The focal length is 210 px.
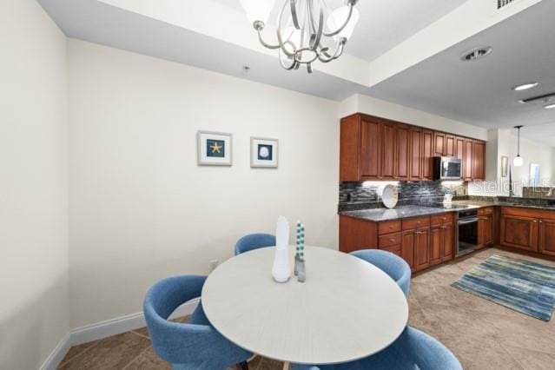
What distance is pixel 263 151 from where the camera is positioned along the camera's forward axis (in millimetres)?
2529

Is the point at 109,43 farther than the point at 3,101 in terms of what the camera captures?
Yes

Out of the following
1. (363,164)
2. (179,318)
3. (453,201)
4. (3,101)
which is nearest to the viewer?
(3,101)

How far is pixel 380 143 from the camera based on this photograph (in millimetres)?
3045

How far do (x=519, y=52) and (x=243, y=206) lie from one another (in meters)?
3.02

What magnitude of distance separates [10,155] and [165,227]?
113 centimetres

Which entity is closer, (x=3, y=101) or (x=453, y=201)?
(x=3, y=101)

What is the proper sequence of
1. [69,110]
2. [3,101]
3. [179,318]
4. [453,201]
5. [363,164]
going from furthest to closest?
[453,201]
[363,164]
[179,318]
[69,110]
[3,101]

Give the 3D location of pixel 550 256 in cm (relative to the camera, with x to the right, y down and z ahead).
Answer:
(467, 123, 356)

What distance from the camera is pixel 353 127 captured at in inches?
116

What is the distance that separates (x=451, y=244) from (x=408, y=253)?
3.76 feet

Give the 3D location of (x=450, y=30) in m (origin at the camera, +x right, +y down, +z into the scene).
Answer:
(1.49, -1.33, 1.80)

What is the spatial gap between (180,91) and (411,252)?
3494 mm

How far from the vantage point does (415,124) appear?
3.46m

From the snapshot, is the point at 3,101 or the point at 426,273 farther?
the point at 426,273

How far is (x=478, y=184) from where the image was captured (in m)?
4.86

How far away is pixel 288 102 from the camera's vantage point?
8.92 feet

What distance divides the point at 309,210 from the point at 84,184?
2396mm

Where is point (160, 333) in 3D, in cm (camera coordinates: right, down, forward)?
(-52, 66, 92)

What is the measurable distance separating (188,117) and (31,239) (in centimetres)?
147

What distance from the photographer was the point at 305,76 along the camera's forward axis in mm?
2379

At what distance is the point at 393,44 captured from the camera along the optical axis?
2.21 metres

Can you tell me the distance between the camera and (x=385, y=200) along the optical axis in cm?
352
